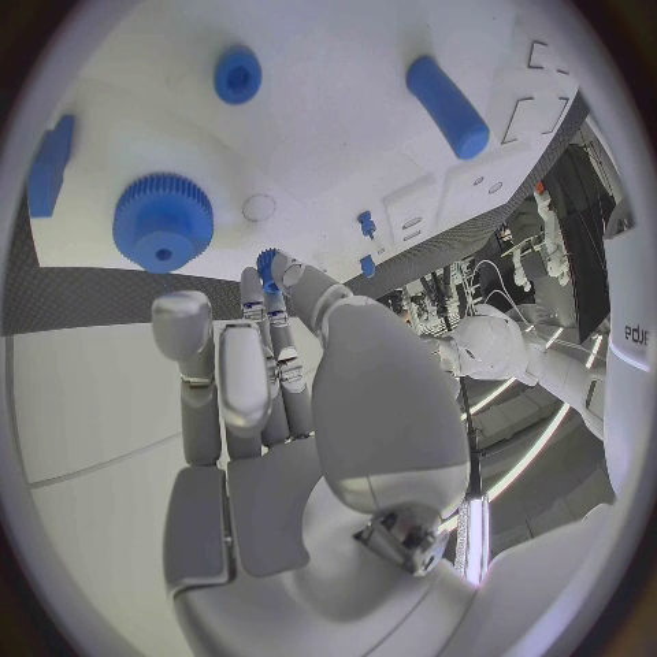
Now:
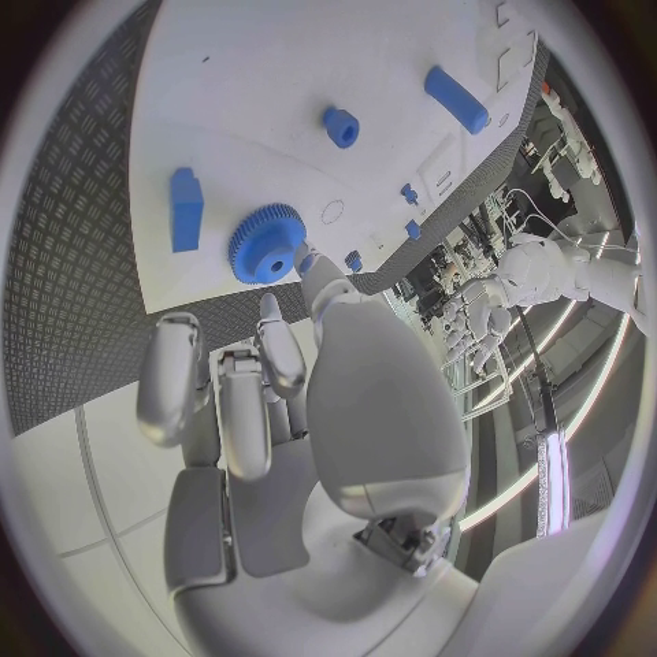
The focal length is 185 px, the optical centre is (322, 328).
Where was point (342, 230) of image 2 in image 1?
[273, 236]
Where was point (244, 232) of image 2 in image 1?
[127, 198]
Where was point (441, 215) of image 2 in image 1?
[402, 262]
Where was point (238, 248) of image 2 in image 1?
[119, 215]
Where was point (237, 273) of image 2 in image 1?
[119, 245]
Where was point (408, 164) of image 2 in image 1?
[371, 186]
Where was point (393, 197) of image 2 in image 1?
[347, 220]
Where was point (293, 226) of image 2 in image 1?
[190, 210]
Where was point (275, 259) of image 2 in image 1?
[162, 245]
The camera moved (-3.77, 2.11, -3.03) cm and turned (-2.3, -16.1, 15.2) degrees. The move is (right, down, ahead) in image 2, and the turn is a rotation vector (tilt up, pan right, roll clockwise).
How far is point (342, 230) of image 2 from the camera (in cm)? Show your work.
In image 1: (273, 236)
Lens distortion: too large to triangulate
Depth by eye ≈ 18.7 cm
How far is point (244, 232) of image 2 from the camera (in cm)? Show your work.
In image 1: (127, 198)
Lens distortion: too large to triangulate
Depth by eye ≈ 10.5 cm
